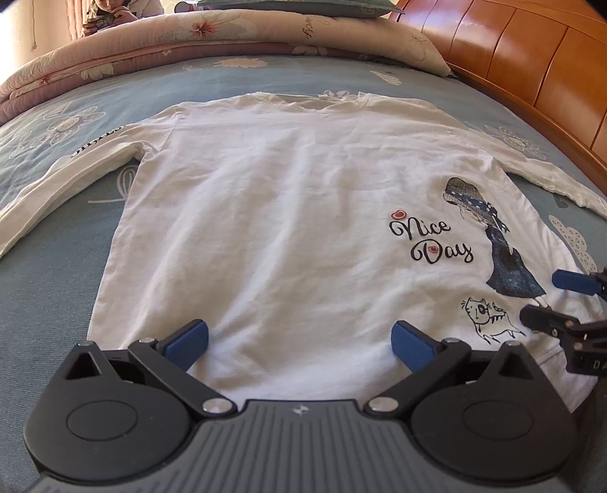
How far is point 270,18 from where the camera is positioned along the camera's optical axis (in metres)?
0.648

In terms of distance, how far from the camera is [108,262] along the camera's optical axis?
0.556 feet

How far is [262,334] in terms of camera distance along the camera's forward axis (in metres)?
0.151

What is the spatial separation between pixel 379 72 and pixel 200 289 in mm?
799

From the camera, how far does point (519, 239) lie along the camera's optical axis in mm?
230

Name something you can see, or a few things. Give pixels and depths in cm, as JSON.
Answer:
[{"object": "white long-sleeved cotton shirt", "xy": [296, 212], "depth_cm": 21.7}]

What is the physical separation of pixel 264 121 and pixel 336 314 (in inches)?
11.13

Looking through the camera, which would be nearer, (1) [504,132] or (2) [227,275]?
(2) [227,275]

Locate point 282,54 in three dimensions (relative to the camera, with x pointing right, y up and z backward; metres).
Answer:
(-0.059, 0.675, -0.770)

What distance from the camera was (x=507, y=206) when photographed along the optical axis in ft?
0.872

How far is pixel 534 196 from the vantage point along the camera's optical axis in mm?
300

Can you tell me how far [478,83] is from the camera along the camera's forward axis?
79.4cm

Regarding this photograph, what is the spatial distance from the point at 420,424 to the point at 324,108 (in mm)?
426

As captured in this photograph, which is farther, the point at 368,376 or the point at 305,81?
the point at 305,81

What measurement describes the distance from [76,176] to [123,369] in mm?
239

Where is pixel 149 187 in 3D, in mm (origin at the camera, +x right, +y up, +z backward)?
(-134, 61, -222)

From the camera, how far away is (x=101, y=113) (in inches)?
15.16

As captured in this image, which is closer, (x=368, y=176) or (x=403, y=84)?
(x=368, y=176)
